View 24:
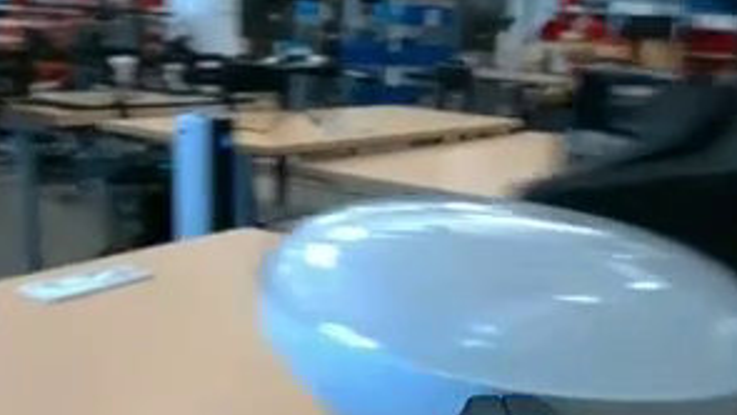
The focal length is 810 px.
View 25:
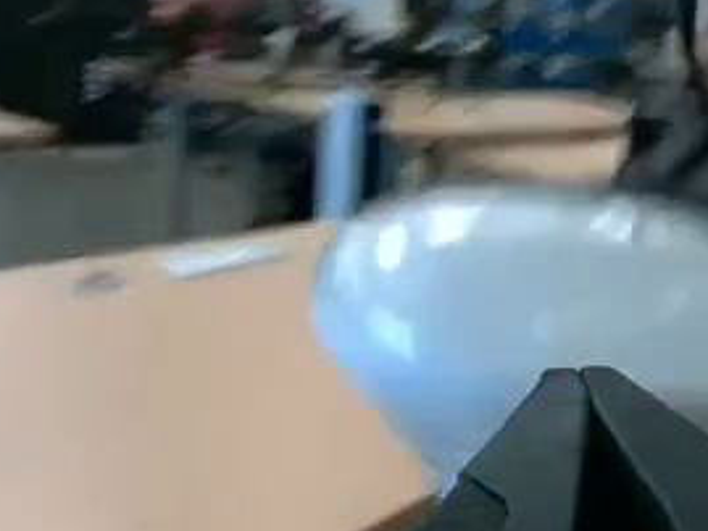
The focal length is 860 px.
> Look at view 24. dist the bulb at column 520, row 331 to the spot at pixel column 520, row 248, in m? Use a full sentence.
The distance of the bulb at column 520, row 331 from the spot at pixel column 520, row 248 is about 0.03 meters.
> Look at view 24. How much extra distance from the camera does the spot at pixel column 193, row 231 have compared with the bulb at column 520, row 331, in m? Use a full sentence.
The range offset of the spot at pixel column 193, row 231 beyond the bulb at column 520, row 331 is 2.20 meters.
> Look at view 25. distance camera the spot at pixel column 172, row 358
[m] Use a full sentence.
In camera coordinates, the spot at pixel column 172, row 358 has a depth of 0.94 meters.
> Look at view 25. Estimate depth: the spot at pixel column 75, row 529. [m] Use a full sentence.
Measured from the camera, the spot at pixel column 75, row 529 is 0.64 meters away.
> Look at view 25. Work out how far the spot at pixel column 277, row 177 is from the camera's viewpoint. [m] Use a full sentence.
The distance between the lens and the spot at pixel column 277, row 177 is 3.55 meters.
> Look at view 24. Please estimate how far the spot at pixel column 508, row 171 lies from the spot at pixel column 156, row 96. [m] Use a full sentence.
The distance from the spot at pixel column 508, row 171 to the spot at pixel column 156, row 96 is 1.76 meters.
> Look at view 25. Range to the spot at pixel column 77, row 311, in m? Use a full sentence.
The spot at pixel column 77, row 311 sits 1.05 meters from the camera.
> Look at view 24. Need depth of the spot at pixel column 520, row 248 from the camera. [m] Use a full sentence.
Along the camera's viewing axis, the spot at pixel column 520, row 248 is 0.16 meters out.
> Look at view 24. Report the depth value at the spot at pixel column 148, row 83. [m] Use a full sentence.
From the lens, the spot at pixel column 148, row 83 is about 3.86 meters away.
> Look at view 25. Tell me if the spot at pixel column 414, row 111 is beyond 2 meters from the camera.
Yep.
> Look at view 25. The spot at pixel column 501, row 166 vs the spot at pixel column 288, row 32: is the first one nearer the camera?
Yep.
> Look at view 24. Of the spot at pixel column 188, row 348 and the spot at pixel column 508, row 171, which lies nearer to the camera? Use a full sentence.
In the comparison between the spot at pixel column 188, row 348 and the spot at pixel column 508, row 171, the closer to the camera is the spot at pixel column 188, row 348.
